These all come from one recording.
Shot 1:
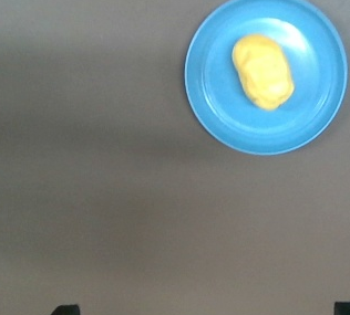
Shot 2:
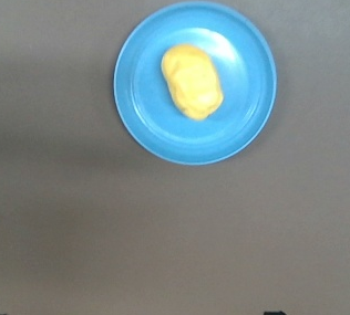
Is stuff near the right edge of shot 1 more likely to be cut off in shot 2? no
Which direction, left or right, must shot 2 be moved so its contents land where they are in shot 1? right
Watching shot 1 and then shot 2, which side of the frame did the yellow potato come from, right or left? right
